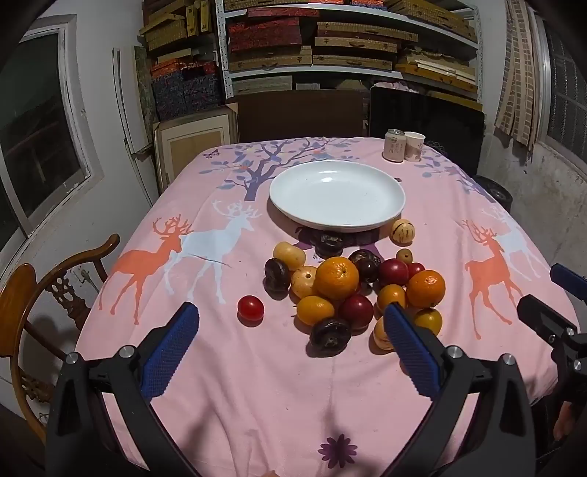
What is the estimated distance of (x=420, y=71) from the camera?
0.981 meters

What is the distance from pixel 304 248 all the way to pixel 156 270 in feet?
0.775

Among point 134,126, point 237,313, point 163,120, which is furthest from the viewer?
point 163,120

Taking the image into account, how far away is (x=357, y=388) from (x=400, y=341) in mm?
140

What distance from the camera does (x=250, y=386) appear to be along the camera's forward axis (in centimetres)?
18.5

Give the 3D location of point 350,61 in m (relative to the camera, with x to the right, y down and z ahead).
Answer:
(0.381, -1.147, 1.054)

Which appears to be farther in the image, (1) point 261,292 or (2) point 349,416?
(1) point 261,292

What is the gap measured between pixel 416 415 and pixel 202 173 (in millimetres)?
671

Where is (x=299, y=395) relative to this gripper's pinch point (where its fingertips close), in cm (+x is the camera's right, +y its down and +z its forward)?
(0.9, 11.1, 4.9)

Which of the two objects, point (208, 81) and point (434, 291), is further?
point (208, 81)

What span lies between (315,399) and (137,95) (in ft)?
6.013

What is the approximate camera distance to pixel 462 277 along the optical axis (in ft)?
0.833

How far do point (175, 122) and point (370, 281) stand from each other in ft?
5.319

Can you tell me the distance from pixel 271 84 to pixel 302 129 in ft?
1.258

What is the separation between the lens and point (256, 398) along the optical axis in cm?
17.4

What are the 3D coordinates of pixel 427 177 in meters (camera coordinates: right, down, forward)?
(0.368, -0.173, 0.508)

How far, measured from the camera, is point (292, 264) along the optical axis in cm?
28.4

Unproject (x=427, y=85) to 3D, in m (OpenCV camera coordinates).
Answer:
(0.999, -1.132, 1.110)

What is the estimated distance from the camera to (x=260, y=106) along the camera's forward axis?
4.148 ft

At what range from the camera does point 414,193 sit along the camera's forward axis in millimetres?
448

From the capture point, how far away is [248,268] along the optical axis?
12.31 inches

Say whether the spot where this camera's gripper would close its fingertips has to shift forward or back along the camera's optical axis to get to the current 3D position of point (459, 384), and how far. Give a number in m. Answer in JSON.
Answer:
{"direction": "back", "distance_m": 0.087}

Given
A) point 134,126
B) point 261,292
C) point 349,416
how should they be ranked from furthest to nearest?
point 134,126
point 261,292
point 349,416

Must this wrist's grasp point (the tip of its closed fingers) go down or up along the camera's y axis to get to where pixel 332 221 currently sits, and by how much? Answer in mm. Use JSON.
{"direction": "up", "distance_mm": 69}

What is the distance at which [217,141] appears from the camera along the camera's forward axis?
1335 mm

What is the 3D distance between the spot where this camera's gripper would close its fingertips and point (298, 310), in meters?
0.110

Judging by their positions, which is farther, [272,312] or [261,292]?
[261,292]
